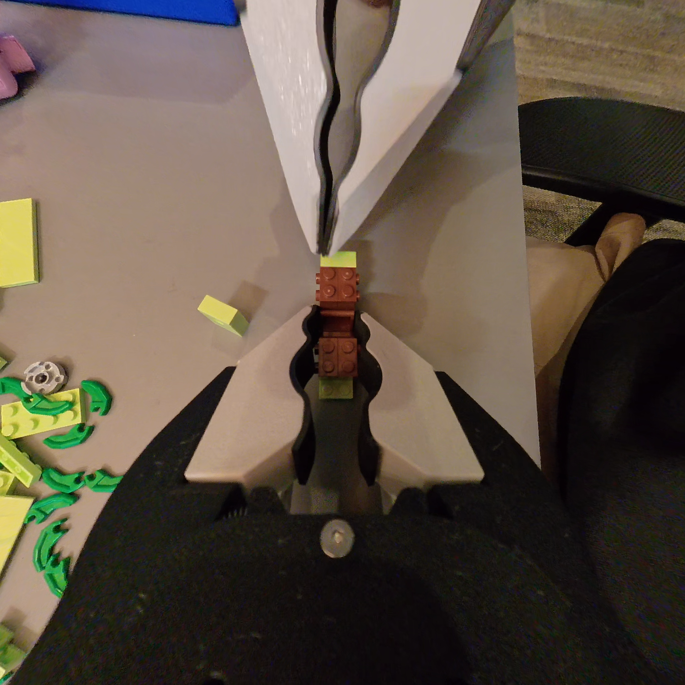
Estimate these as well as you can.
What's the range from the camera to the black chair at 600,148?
223 millimeters
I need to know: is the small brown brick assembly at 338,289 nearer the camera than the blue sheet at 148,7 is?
Yes
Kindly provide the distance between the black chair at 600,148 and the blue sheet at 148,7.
332 millimeters
